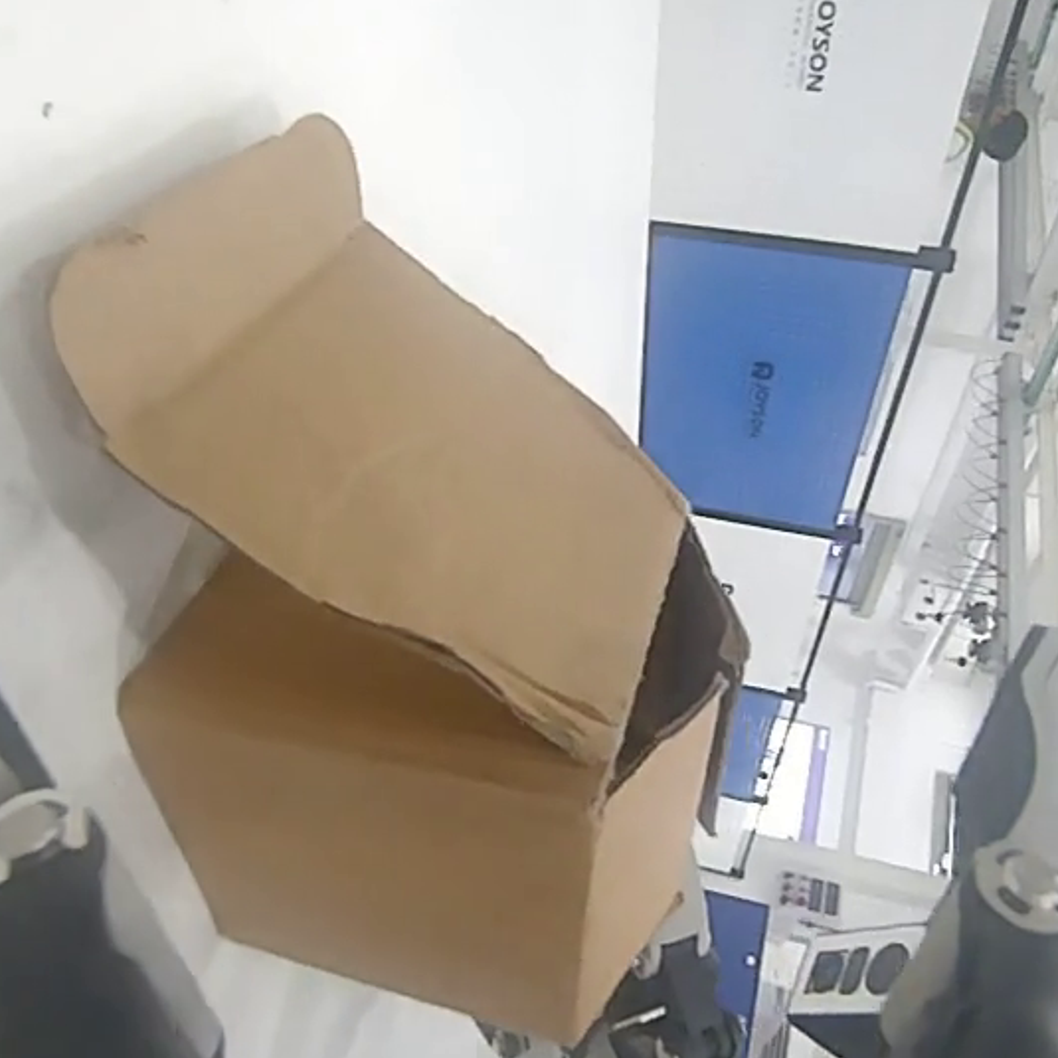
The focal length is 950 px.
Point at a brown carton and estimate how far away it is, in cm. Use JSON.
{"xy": [434, 728], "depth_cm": 14.4}
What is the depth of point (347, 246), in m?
0.160
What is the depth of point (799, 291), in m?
3.310
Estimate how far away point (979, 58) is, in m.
2.557
